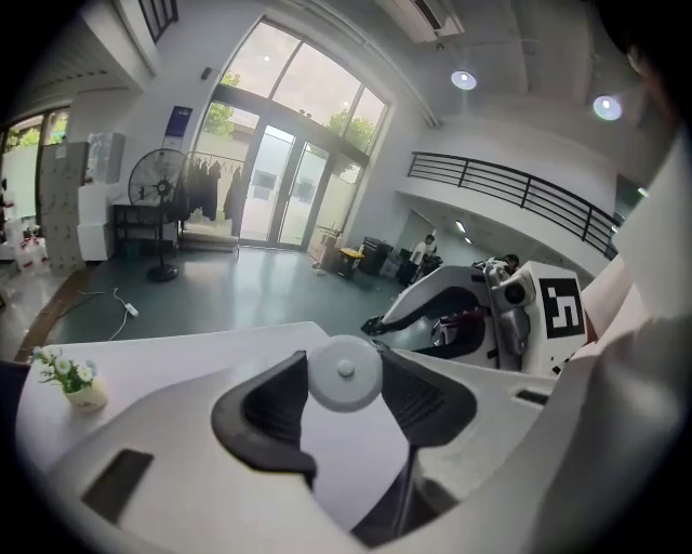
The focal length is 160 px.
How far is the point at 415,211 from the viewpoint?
5944mm

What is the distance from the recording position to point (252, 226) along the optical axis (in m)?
3.08

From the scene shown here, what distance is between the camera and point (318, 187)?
3.55 m

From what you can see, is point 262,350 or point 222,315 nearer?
point 262,350

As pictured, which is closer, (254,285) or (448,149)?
(254,285)

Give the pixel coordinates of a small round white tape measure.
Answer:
[343, 374]

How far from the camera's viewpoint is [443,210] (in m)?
5.29

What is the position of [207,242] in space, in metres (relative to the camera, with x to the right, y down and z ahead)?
(-2.457, -0.557, 2.394)

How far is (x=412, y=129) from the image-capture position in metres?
3.84

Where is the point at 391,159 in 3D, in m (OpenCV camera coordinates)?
(1.393, -3.310, 4.037)

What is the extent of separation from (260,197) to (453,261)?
7.70 metres

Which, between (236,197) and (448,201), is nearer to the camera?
(236,197)

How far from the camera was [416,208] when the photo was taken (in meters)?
5.80

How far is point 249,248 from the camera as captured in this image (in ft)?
10.30

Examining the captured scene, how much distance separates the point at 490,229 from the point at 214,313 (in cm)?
641.3

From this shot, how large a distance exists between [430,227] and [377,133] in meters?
5.10

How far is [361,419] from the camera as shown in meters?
0.40

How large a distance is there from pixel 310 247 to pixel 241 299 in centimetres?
237.8
